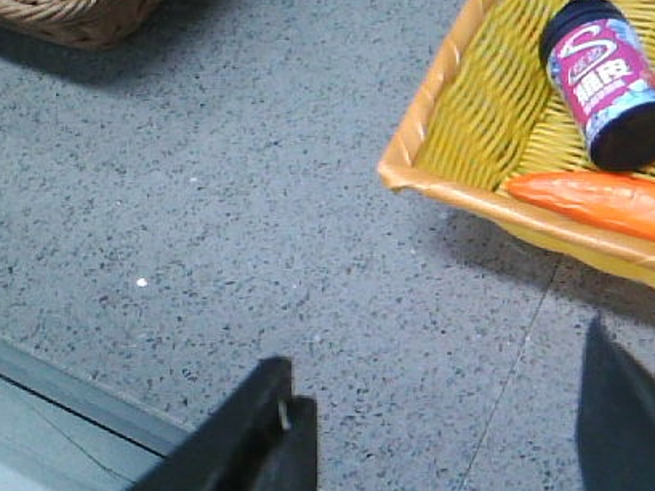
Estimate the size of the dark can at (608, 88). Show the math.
Actual size ≈ 8.6 cm
Edges: (560, 11), (653, 159)
Size in the image = √((653 − 560)² + (159 − 11)²) = 175 px
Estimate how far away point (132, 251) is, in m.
0.385
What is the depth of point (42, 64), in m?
0.470
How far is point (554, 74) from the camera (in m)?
0.391
